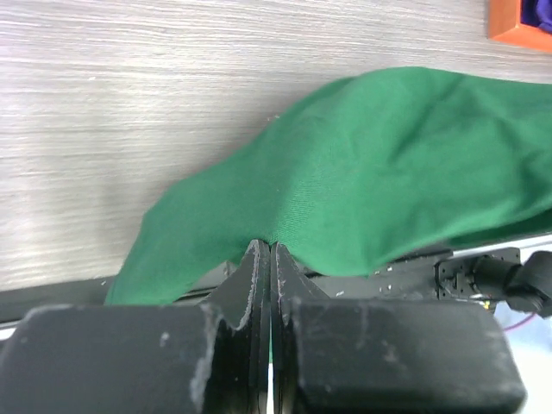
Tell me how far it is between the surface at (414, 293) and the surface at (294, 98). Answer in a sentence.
The vector from the surface at (414, 293) to the surface at (294, 98) has a length of 353 millimetres.
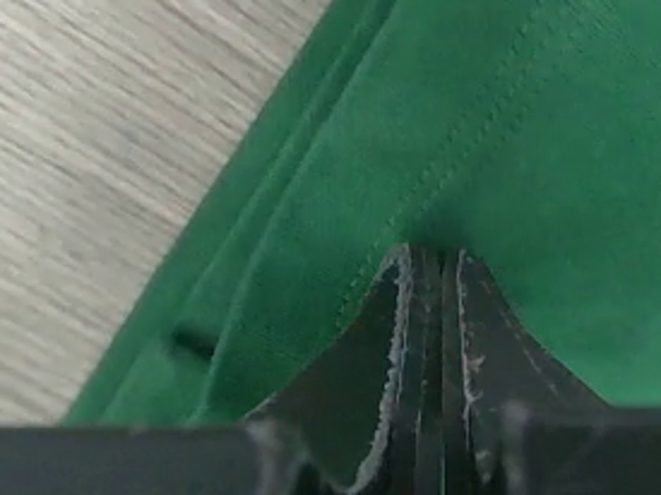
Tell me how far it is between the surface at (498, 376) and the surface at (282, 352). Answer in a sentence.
The vector from the surface at (498, 376) to the surface at (282, 352) has a length of 69 millimetres.
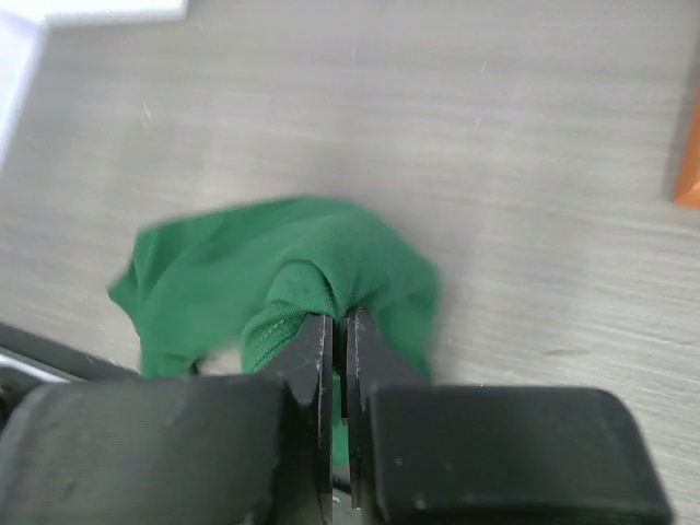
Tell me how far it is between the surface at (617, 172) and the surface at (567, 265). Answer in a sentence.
The vector from the surface at (617, 172) to the surface at (567, 265) has a length of 105 millimetres.
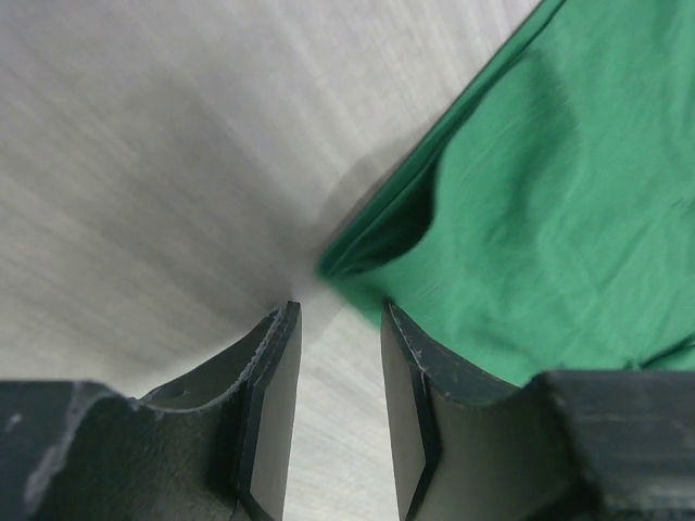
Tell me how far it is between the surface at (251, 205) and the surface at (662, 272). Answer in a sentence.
The vector from the surface at (251, 205) to the surface at (662, 272) has a length of 393 millimetres.
